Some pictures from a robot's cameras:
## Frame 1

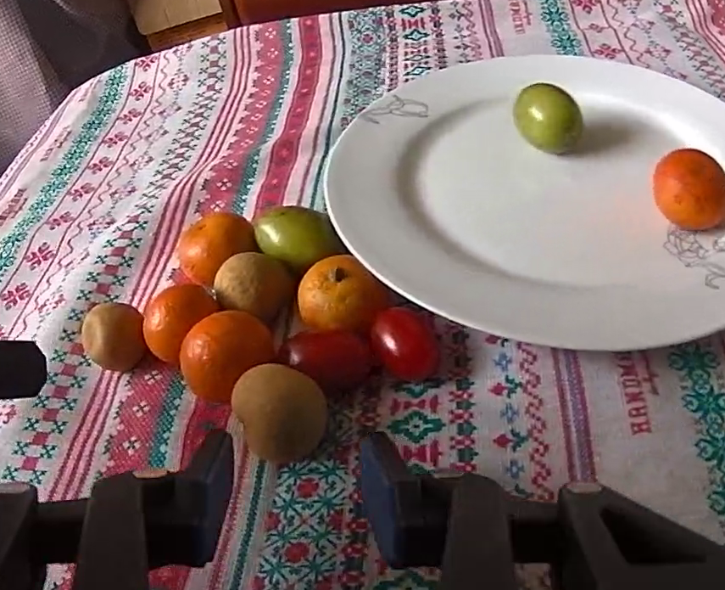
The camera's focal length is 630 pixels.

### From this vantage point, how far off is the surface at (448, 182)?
around 0.26 m

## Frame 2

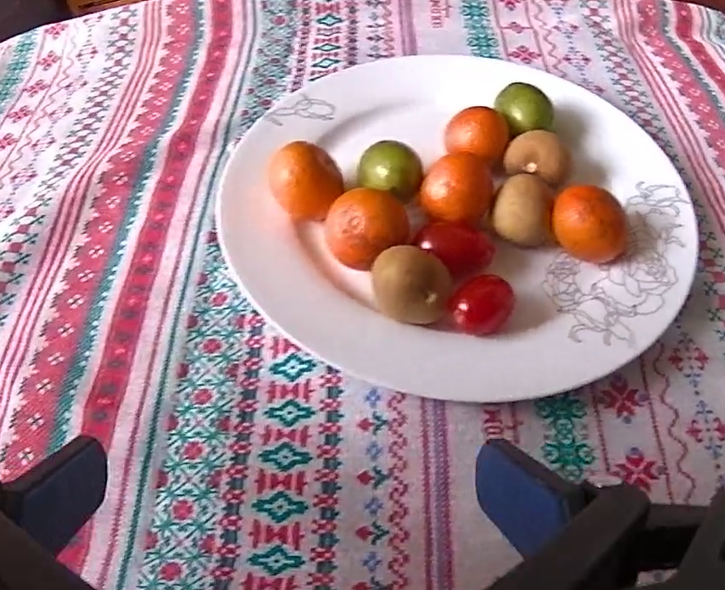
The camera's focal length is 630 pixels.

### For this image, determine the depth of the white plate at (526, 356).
around 0.21 m

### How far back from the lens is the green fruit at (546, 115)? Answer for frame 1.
around 0.26 m

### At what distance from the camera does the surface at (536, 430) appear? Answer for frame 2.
around 0.20 m

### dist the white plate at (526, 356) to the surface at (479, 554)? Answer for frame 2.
around 0.07 m

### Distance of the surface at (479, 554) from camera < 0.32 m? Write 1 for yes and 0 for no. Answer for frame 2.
1

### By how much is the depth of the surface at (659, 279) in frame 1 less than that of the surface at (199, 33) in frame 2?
0.17 m

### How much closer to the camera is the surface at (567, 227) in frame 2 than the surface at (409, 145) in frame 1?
0.05 m

